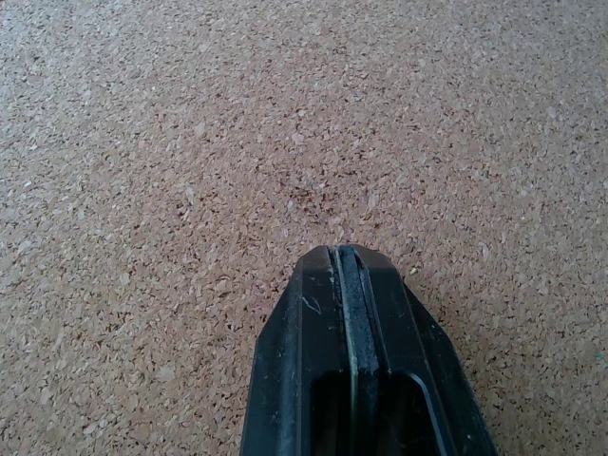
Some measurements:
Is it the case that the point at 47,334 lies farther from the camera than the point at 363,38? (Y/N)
N

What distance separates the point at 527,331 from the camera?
About 3.9 inches from the camera.

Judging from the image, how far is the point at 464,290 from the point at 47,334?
approx 4.5 inches

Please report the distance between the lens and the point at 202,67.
Close to 5.4 inches.

